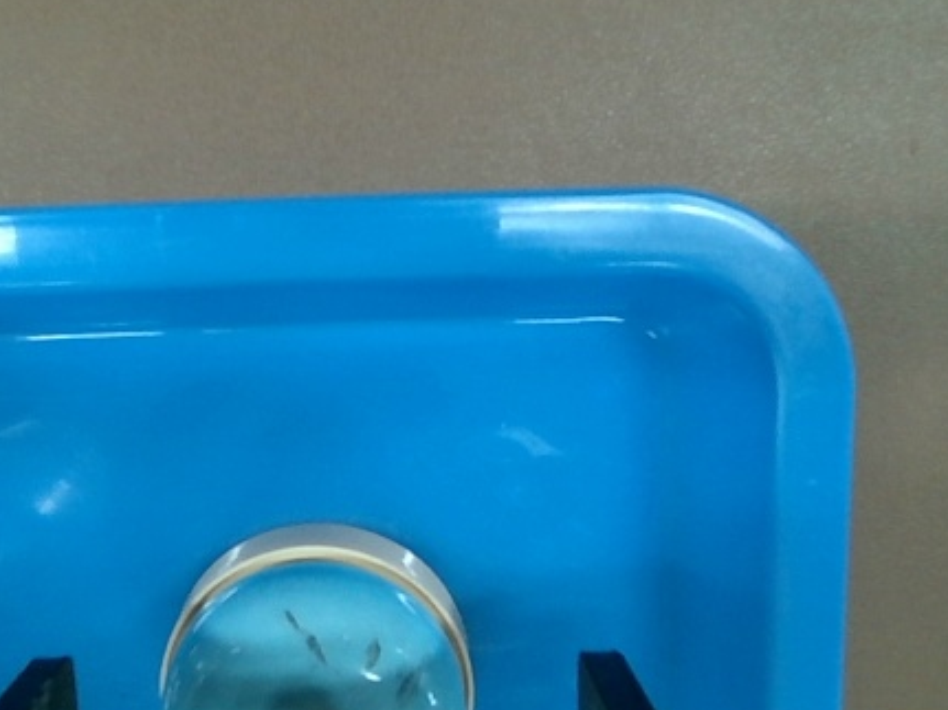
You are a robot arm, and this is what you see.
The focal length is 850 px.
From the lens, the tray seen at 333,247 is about 14.3 centimeters away.
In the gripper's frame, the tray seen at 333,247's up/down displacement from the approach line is 8.0 centimeters up.
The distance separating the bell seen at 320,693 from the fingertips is 1.4 centimeters.
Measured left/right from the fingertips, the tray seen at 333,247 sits 0.2 centimeters right.
